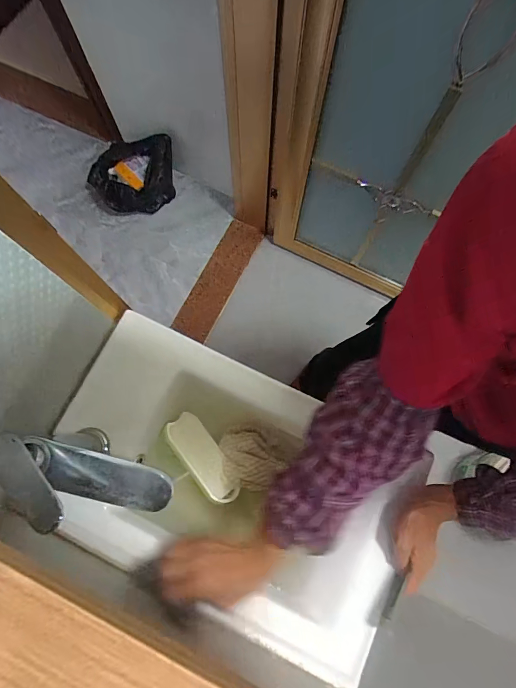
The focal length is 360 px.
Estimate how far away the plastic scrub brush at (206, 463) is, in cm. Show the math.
Edges: (176, 419), (231, 502)
Actual span across the line of sight ≈ 14.9 cm
Span in the image = √((231 - 176)² + (502 - 419)²) = 100 px
Depth = focal length × actual span / span in the image = 360 × 14.9 / 100 = 53.6 cm
